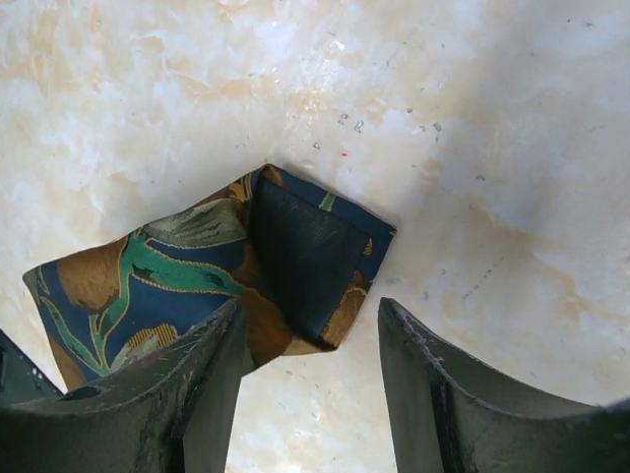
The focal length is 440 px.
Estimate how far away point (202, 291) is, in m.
0.149
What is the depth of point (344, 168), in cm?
16.6
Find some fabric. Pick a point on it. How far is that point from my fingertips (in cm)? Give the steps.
Where the fingertips would meet: pixel (311, 307), depth ≈ 14.9 cm
Fabric: pixel (273, 246), depth ≈ 17.9 cm
Ahead = object depth - fingertip depth = 17.9 - 14.9 = 3.0 cm
Right of the fingertips ≈ -1.6 cm
Down from the fingertips ≈ -2.1 cm
Total distance = sqrt(ahead^2 + right^2 + down^2) = sqrt(3.0^2 + (-1.6)^2 + (-2.1)^2) = 4.0 cm
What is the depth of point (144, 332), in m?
0.149
